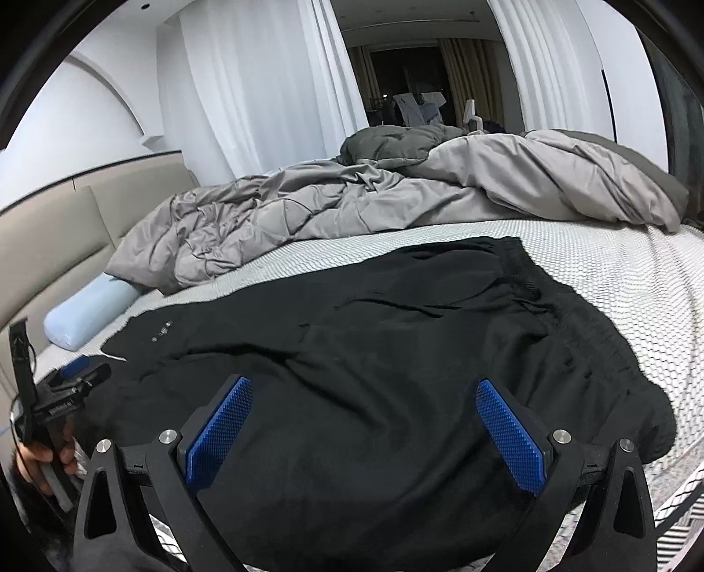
Q: Say the depth of the point at (196, 364). Roughly is fine.
A: approximately 25 centimeters
Q: Say the depth of the point at (371, 261). Roughly is fine.
A: approximately 37 centimeters
Q: Say the depth of the point at (281, 87). Roughly is fine.
A: approximately 123 centimeters
Q: Say the depth of the point at (291, 498). Roughly is fine.
A: approximately 11 centimeters
Q: Say the depth of the point at (219, 402). Roughly is fine.
A: approximately 8 centimeters
